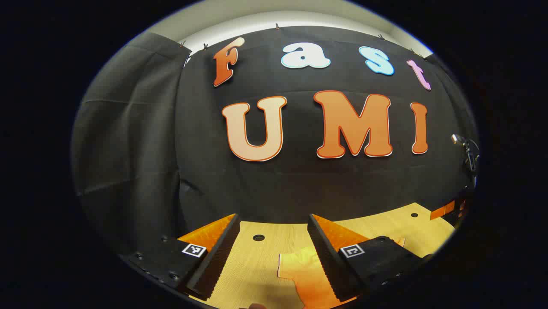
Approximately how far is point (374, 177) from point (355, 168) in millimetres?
136

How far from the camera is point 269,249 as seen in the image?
1.548 ft

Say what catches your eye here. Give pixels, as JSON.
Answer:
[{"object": "shirt", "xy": [299, 268]}]

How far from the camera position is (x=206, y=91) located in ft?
2.073

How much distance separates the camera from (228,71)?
568mm

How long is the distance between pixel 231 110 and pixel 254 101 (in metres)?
0.135

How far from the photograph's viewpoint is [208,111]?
2.122 feet

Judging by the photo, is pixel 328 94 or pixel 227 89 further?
pixel 227 89

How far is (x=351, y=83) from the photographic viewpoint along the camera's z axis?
1.501ft

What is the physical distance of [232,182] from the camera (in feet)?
2.234

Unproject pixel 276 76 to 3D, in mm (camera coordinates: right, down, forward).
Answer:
(11, -424, 528)

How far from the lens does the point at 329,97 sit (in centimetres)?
48.9

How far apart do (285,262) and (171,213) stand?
606 millimetres

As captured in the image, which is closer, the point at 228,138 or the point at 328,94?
the point at 328,94

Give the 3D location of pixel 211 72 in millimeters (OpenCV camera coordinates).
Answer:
(-371, -574, 604)

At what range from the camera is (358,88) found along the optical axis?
17.92 inches

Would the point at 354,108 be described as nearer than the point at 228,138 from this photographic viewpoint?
Yes

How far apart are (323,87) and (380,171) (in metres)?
0.527
